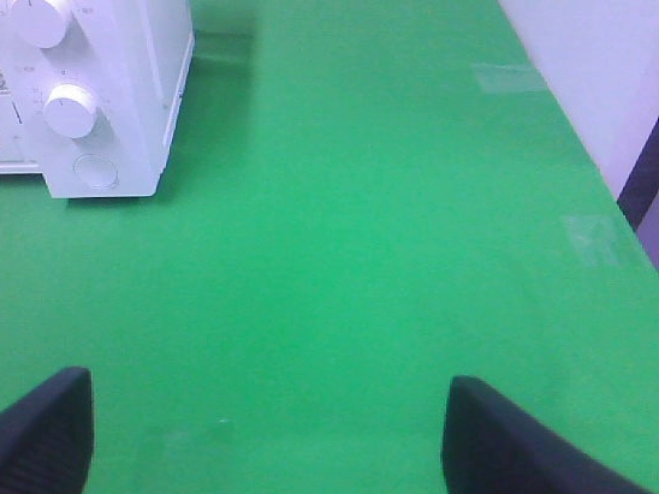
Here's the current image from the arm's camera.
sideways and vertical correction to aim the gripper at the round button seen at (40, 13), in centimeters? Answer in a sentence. Lining up the fingers on the round button seen at (40, 13) means moving them 14.4cm left and 7.9cm up.
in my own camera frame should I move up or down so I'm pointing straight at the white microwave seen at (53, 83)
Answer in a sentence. To face the white microwave head-on, the arm should shift in its camera frame up.
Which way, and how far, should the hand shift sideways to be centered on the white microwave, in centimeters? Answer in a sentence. Measured sideways from the fingers, the position of the white microwave is 15.3cm left.
